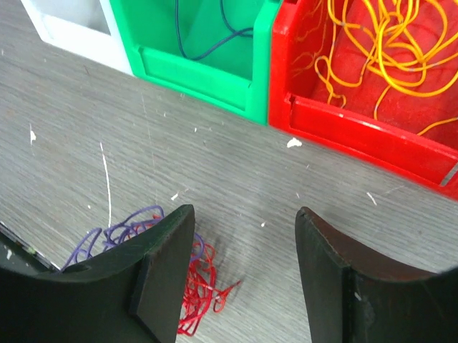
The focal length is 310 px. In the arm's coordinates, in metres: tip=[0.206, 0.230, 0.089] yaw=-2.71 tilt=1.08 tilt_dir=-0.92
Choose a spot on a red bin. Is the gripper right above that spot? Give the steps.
Red bin: pixel (451, 158)
Spot straight below the gripper: (284, 216)
Error right in the picture ≈ 0.097 m
Error up in the picture ≈ 0.026 m
Picture right, in the arm's axes = (cos(yaw), sin(yaw)) = (cos(-2.71), sin(-2.71)) = (-0.908, -0.418)
Picture up, in the arm's axes = (-sin(yaw), cos(yaw)) = (0.418, -0.908)
Move = error right × picture right + error up × picture up = 0.097 × (-0.908, -0.418) + 0.026 × (0.418, -0.908) = (-0.077, -0.064) m
Goal = tip + move = (0.206, 0.230) + (-0.077, -0.064) = (0.129, 0.166) m
Length of the move = √((-0.077)² + (-0.064)²) = 0.100 m
Lined up (within 0.02 m)? 0.100 ≥ 0.02, so no
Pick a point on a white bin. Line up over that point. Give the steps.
White bin: pixel (86, 41)
Spot straight below the gripper: (284, 216)
Error right in the picture ≈ -0.150 m
Error up in the picture ≈ 0.144 m
Picture right, in the arm's axes = (cos(yaw), sin(yaw)) = (cos(-2.71), sin(-2.71)) = (-0.908, -0.418)
Picture up, in the arm's axes = (-sin(yaw), cos(yaw)) = (0.418, -0.908)
Move = error right × picture right + error up × picture up = -0.150 × (-0.908, -0.418) + 0.144 × (0.418, -0.908) = (0.196, -0.068) m
Goal = tip + move = (0.206, 0.230) + (0.196, -0.068) = (0.402, 0.162) m
Length of the move = √(0.196² + (-0.068)²) = 0.207 m
Already lined up (within 0.02 m)? 0.207 ≥ 0.02, so no
